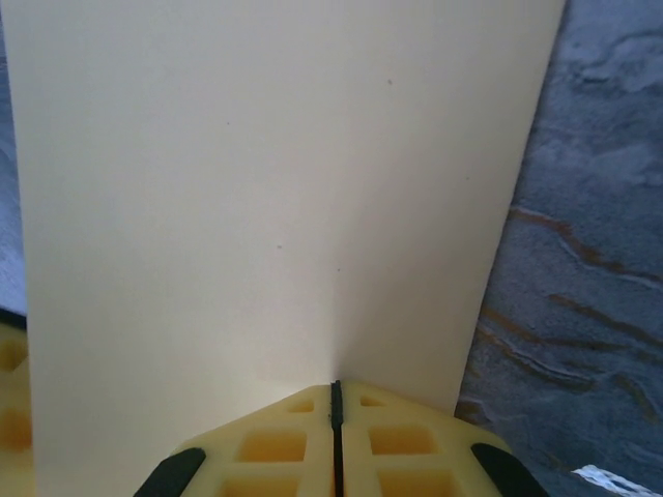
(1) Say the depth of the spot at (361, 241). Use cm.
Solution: about 7 centimeters
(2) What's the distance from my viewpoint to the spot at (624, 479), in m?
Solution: about 0.06 meters
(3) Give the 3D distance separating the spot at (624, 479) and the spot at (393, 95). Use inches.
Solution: about 3 inches
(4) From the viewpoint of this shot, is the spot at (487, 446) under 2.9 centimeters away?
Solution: no
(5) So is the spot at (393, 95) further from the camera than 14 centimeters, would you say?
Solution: no
